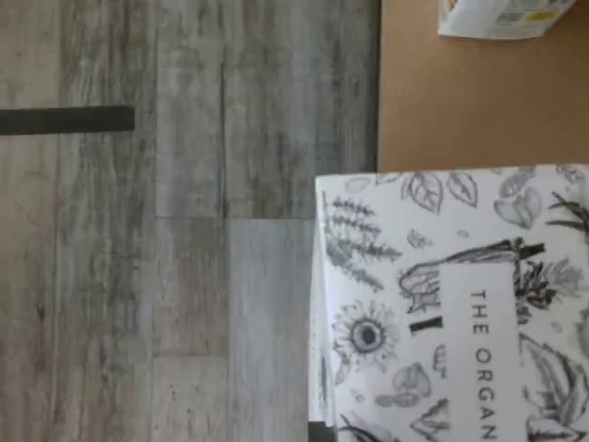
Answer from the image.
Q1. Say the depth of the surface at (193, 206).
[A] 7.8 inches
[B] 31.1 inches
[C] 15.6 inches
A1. [C]

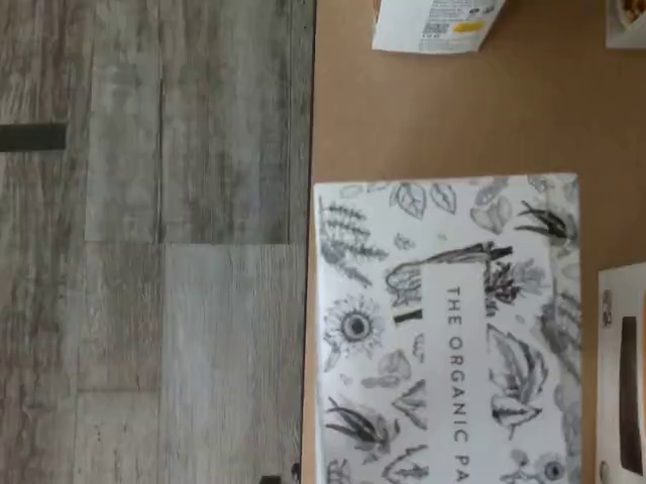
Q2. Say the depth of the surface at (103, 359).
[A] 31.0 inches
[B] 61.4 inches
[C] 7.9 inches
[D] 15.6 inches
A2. [D]

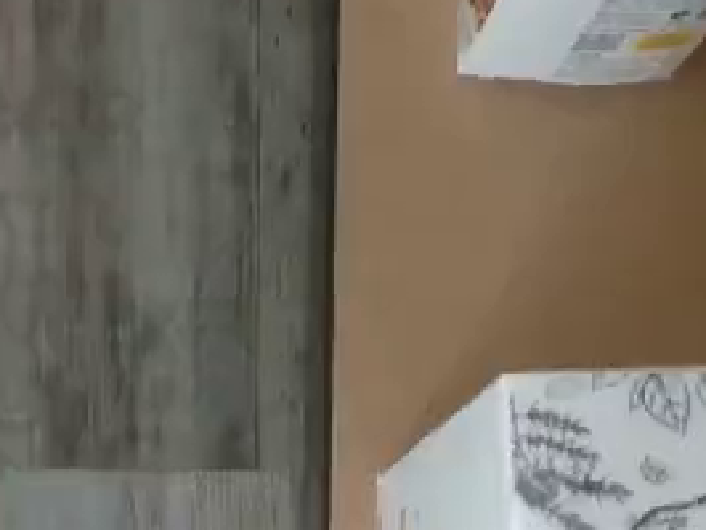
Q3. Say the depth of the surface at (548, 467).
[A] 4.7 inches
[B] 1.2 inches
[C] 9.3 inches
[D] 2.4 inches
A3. [C]

